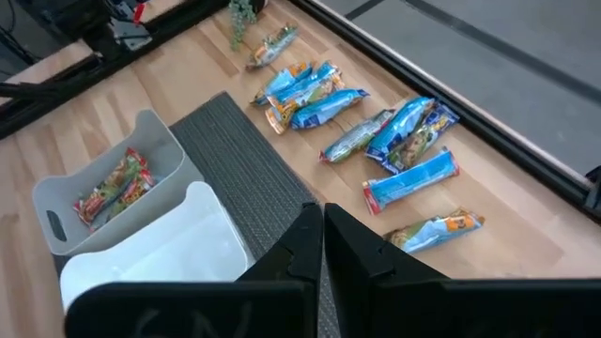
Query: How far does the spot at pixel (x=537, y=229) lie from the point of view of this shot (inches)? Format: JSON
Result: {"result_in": 13.8}
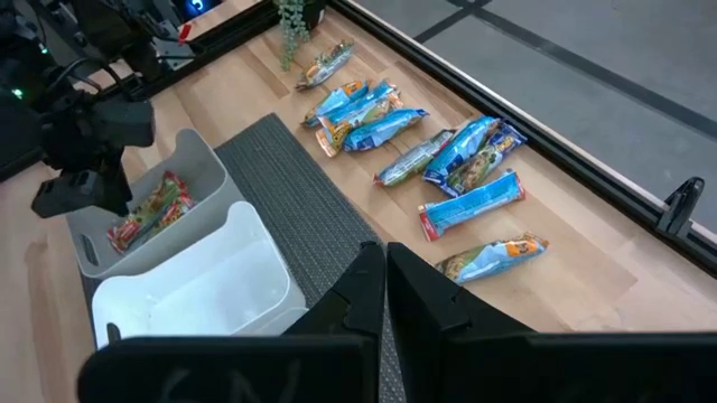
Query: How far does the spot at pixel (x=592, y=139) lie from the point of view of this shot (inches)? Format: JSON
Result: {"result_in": 55.7}
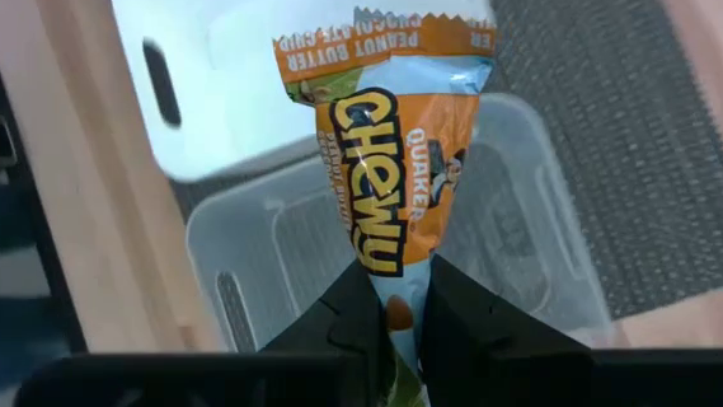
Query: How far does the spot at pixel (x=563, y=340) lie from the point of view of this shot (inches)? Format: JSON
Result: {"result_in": 2.4}
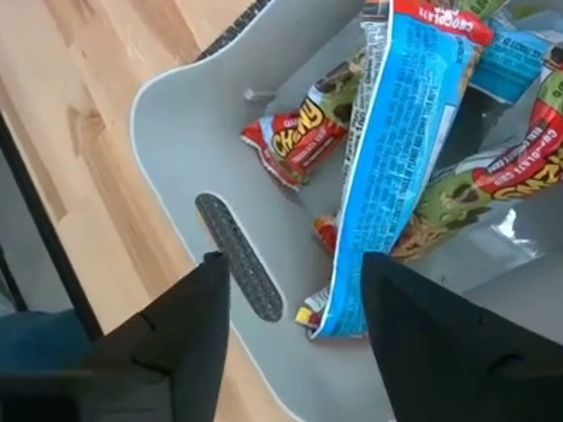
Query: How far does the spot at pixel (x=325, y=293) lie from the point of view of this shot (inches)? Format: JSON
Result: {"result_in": 6.9}
